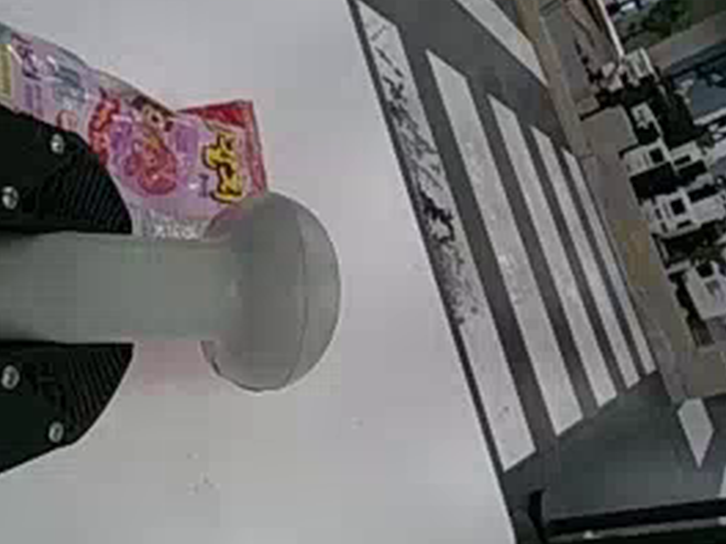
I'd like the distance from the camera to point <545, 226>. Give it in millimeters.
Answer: 4289 millimeters
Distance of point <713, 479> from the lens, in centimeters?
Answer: 634.5 centimeters
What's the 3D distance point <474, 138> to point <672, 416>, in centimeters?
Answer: 367.6 centimeters
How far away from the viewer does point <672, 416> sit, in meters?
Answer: 5.689 meters
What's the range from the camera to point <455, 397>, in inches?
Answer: 24.5 inches
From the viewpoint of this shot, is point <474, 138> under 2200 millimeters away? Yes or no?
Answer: no
